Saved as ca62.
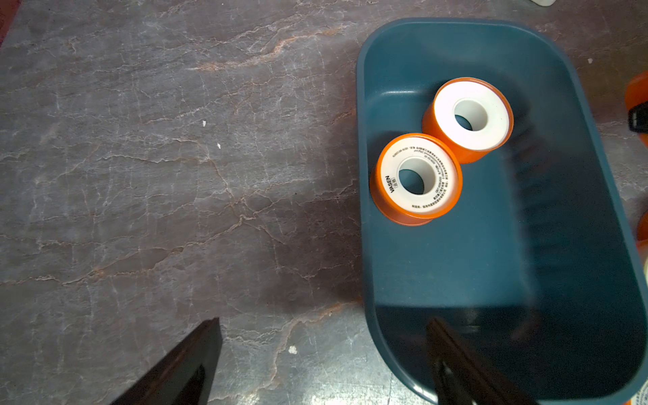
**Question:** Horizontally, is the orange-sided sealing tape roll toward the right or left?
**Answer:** right

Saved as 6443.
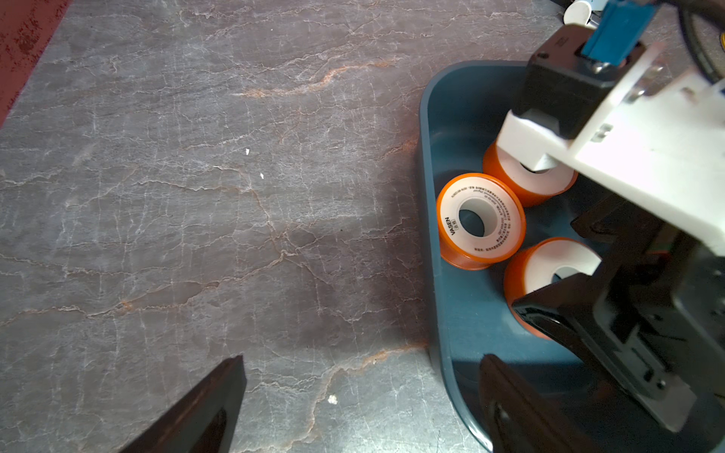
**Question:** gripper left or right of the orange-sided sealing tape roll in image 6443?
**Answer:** left

